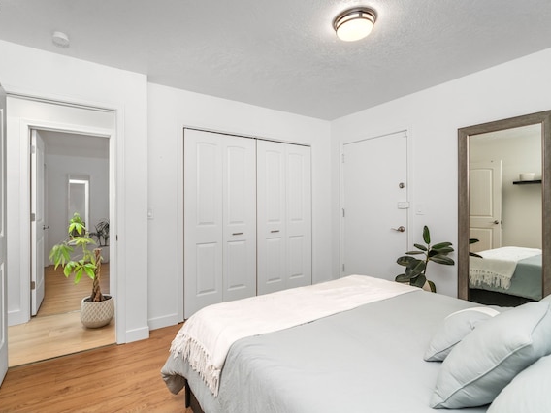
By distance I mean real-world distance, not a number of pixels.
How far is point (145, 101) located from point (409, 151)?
2764mm

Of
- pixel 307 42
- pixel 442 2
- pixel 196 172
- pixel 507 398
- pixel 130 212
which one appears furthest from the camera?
pixel 196 172

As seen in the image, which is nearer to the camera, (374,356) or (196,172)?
(374,356)

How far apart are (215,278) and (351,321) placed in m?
2.10

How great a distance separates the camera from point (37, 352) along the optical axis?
2.40m

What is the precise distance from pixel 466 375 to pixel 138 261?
2525 mm

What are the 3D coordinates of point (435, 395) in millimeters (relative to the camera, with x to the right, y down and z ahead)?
(475, 563, 912)

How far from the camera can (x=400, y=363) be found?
3.73 ft

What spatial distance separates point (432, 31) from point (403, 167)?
156 cm

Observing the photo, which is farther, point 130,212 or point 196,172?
point 196,172

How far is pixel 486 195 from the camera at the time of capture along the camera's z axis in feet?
9.06

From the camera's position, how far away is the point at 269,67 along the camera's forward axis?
262 centimetres

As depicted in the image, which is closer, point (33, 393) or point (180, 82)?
point (33, 393)

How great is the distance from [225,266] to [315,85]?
2.17m

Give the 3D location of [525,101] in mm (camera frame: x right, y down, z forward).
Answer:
(2036, -860, 2521)

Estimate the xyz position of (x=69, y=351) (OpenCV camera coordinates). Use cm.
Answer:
(-171, 120, 243)

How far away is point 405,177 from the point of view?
3.41m

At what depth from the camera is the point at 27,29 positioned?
2.00 m

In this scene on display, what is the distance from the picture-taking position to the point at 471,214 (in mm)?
2834

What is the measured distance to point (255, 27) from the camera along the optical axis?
204 cm

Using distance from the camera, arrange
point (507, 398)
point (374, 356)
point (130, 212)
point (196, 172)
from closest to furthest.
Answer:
point (507, 398) → point (374, 356) → point (130, 212) → point (196, 172)

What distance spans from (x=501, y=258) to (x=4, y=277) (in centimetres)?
389

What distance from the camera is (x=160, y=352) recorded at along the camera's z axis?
8.04 feet
